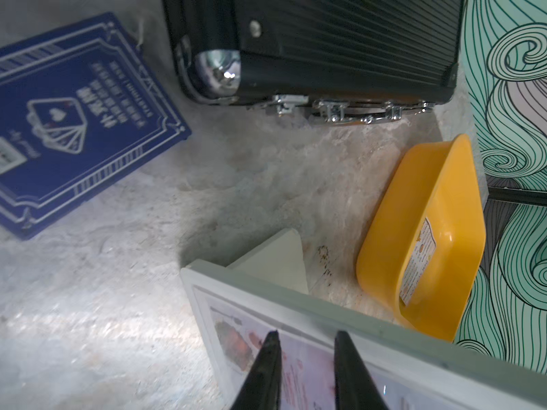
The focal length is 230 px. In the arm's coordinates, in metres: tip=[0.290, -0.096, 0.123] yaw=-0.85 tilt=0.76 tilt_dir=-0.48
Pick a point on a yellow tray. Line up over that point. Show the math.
Yellow tray: pixel (409, 198)
Where the gripper would land: (261, 299)
Offset right in the image ≈ 0.226 m
Offset up in the image ≈ 0.020 m
Image right, in the arm's axes = (cos(yaw), sin(yaw)) = (cos(-0.85), sin(-0.85)) = (0.660, -0.751)
Image up, in the arm's axes = (-sin(yaw), cos(yaw)) = (0.751, 0.660)
Move = offset right × image right + offset up × image up = 0.226 × (0.660, -0.751) + 0.020 × (0.751, 0.660) = (0.164, -0.157) m
Target = tip + move = (0.290, -0.096) + (0.164, -0.157) = (0.454, -0.253) m
Distance to move = √(0.164² + (-0.157)²) = 0.227 m
Lined up before the move (within 0.02 m)? 0.227 ≥ 0.02, so no
